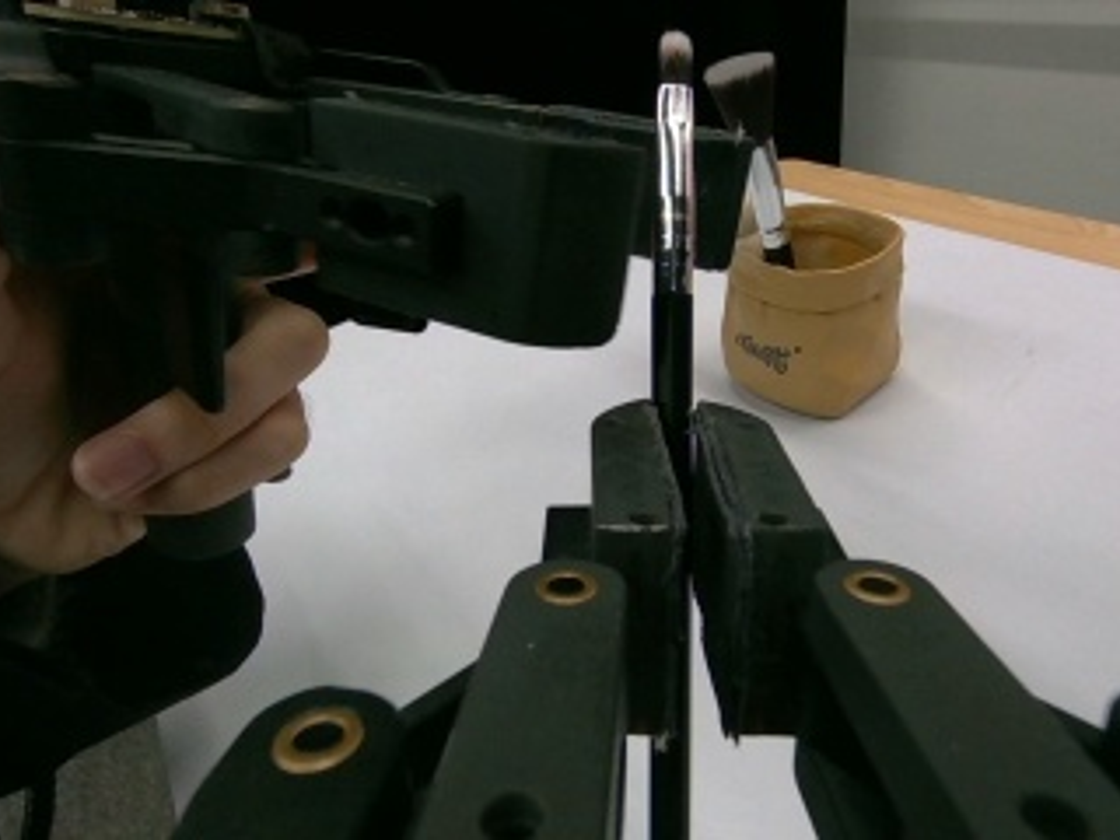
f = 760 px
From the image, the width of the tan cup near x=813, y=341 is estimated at 0.076 meters.
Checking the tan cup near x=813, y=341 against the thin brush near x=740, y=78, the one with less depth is the thin brush.
